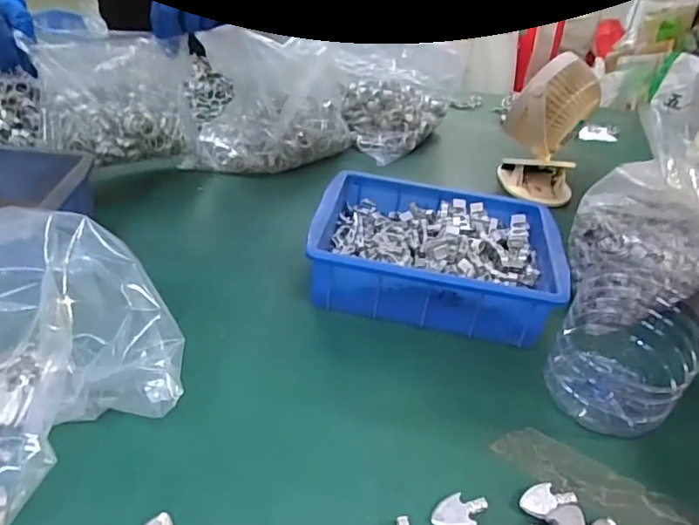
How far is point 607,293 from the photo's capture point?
0.523 m

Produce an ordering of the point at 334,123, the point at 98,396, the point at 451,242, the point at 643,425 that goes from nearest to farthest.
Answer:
the point at 98,396
the point at 643,425
the point at 451,242
the point at 334,123

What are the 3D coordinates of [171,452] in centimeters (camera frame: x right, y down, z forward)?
(-13.0, 13.8, 37.7)

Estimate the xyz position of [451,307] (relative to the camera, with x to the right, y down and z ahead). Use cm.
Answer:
(9.5, 4.2, 48.6)

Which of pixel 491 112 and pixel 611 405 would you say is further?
pixel 491 112

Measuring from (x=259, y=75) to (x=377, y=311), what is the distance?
37.3 centimetres

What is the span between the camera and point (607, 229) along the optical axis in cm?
52.4

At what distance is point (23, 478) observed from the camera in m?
0.329

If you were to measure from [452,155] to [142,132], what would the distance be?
64.6 cm

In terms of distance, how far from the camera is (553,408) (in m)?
0.444

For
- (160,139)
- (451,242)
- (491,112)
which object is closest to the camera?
(451,242)

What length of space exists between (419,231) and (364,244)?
2.32 inches

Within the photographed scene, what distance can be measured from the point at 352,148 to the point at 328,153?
0.216 feet

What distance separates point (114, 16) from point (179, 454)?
41.12 inches

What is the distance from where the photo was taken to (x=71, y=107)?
0.606 metres

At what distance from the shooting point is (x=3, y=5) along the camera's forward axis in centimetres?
57.3

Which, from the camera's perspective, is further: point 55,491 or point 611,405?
point 611,405

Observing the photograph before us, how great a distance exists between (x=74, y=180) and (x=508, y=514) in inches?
19.99

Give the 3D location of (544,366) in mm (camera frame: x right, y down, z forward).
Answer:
(179, 96, 475)

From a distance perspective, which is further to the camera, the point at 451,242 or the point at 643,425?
the point at 451,242

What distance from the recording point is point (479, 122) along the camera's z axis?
1022 millimetres

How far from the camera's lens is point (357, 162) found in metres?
0.785

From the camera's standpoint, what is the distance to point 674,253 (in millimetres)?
512
